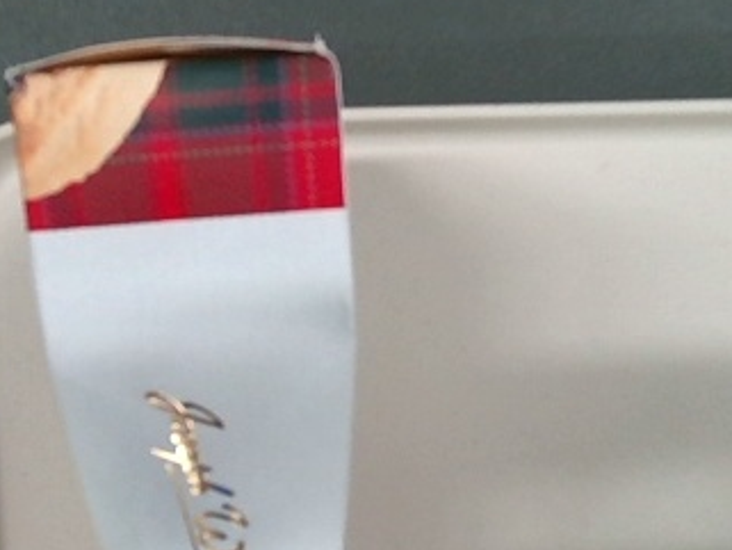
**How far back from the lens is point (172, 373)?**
9.6cm.

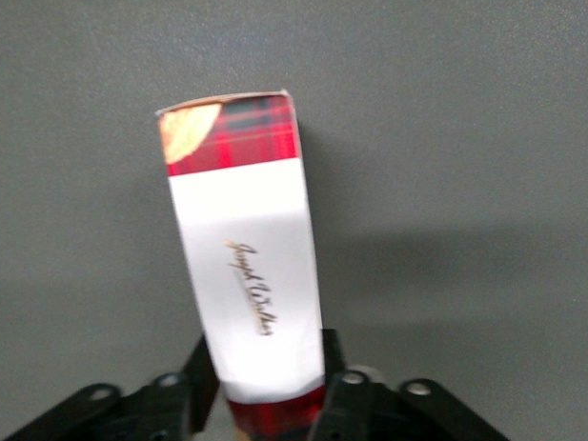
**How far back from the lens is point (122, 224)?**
18.4cm.

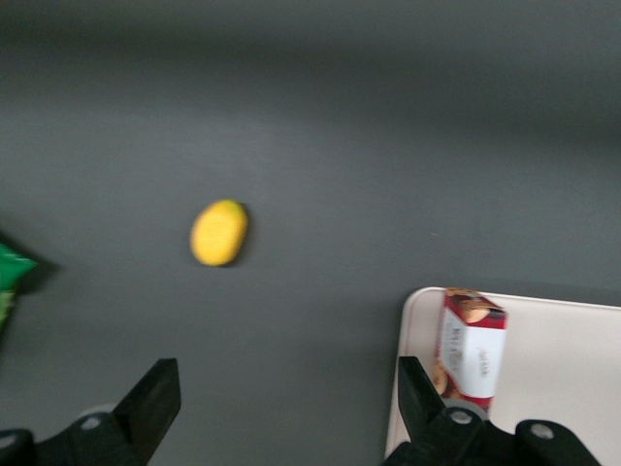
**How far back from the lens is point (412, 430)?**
12.2cm.

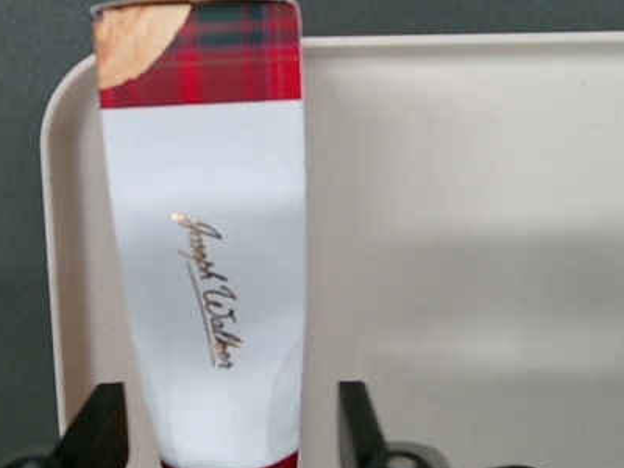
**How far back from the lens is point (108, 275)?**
20.2cm.

